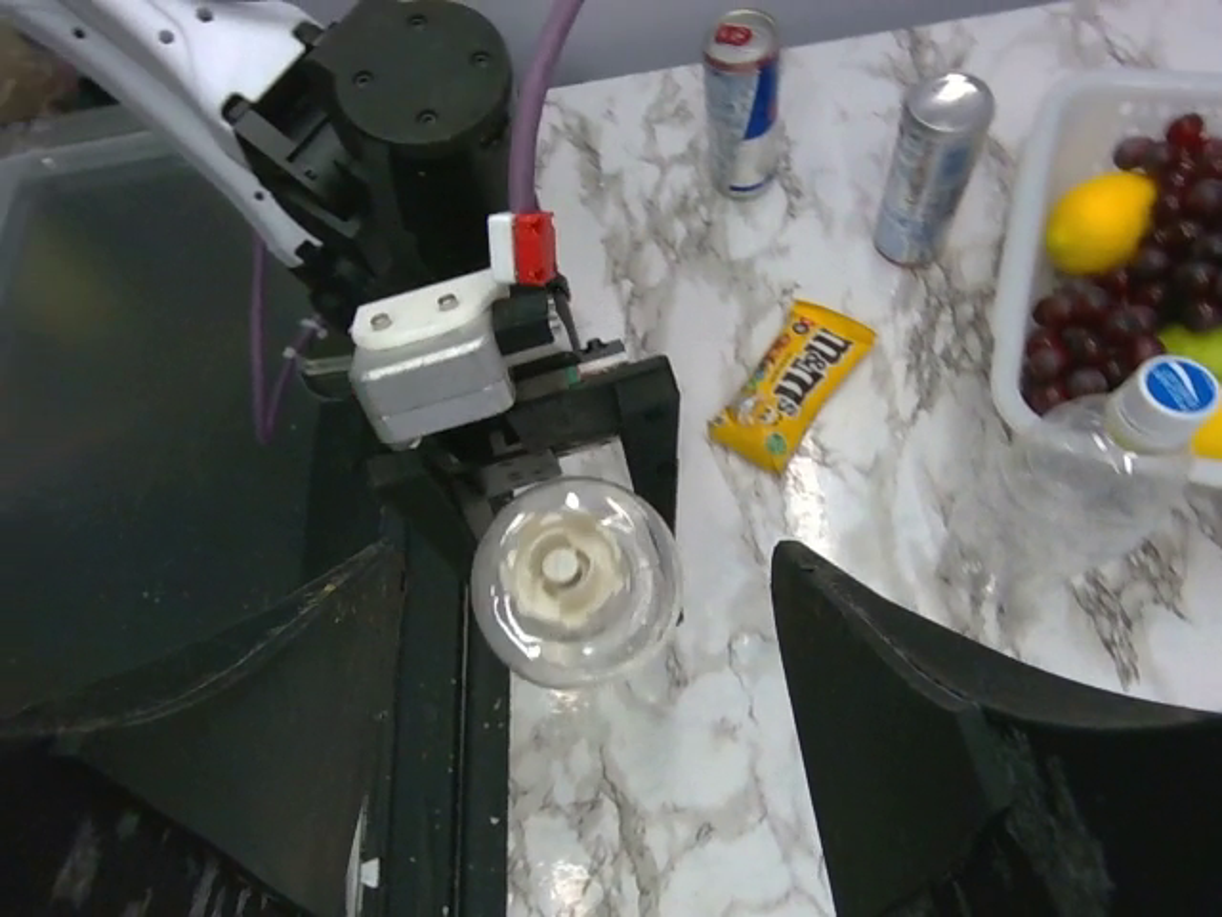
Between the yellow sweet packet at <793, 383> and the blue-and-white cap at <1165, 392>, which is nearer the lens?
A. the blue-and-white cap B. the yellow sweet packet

A. the blue-and-white cap

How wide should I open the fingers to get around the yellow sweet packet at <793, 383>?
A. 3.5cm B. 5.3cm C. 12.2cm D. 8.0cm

B. 5.3cm

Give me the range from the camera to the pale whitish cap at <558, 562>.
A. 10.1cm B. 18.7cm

B. 18.7cm

